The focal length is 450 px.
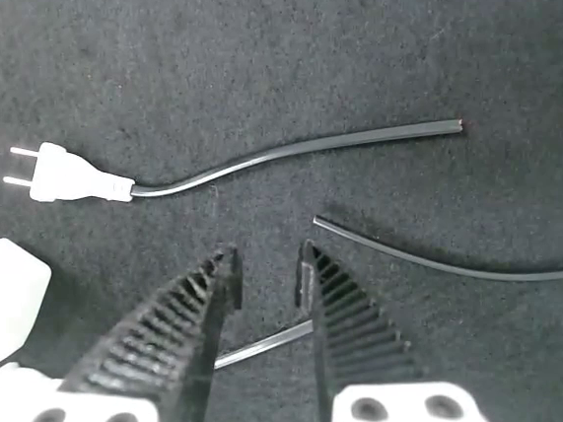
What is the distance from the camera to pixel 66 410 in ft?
0.245

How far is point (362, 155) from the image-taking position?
0.161 metres

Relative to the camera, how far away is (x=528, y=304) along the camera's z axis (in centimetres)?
15.8

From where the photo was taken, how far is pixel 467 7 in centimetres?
14.7

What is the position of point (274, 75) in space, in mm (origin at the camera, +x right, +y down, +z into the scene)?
(-3, -50, 163)

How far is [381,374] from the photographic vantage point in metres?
0.086

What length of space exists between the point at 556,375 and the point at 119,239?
0.563 feet

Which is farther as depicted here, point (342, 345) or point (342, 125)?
point (342, 125)

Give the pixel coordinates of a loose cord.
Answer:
(263,343)

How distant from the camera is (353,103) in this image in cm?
15.9

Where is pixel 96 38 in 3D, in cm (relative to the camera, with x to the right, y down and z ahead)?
(-7.3, -6.8, 17.3)

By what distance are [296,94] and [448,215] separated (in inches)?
2.71

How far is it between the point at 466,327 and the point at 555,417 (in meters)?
0.044

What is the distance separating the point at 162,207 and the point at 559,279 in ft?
0.480

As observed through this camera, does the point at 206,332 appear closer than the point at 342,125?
Yes

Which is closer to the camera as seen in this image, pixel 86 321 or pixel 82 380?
pixel 82 380

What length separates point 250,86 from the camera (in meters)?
0.165

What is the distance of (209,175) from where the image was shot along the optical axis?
0.173 m
